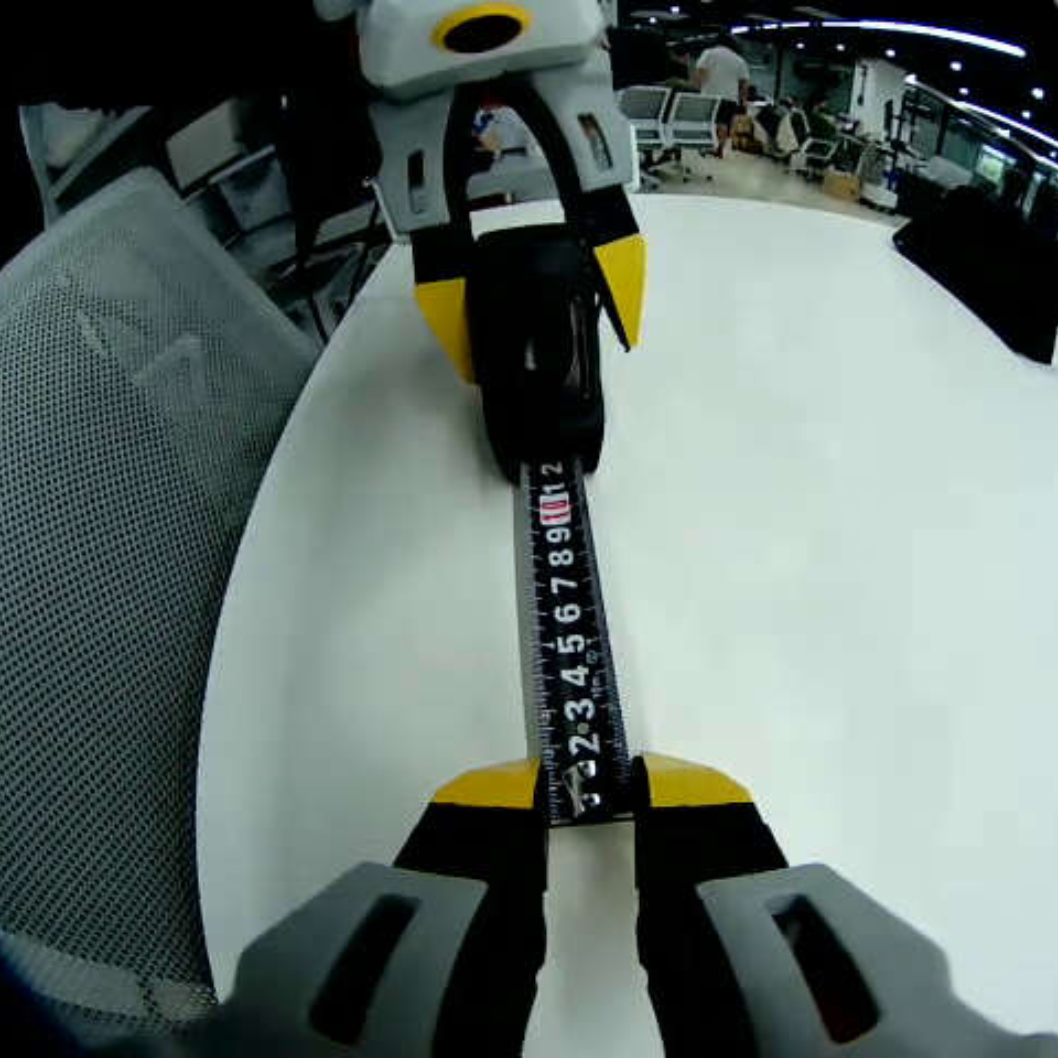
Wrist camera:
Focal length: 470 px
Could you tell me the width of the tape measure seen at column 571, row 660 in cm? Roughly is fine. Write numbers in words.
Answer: two centimetres
